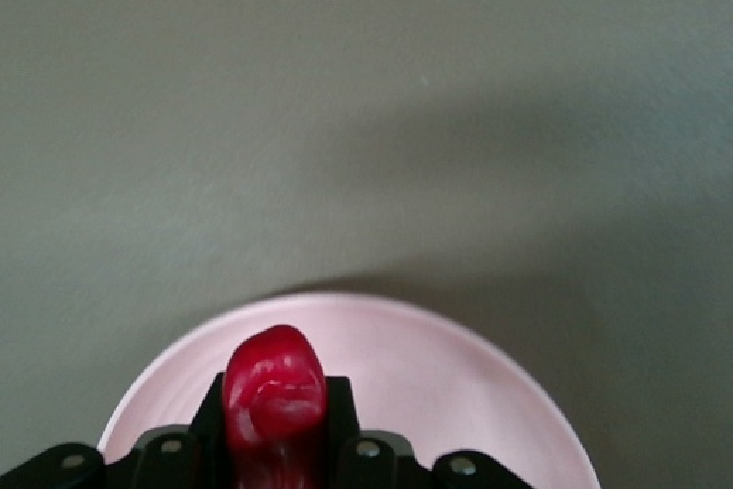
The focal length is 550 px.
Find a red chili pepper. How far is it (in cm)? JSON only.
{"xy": [276, 390], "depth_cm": 12.6}
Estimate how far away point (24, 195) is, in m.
0.241
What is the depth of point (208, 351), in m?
0.218
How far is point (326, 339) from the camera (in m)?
0.218
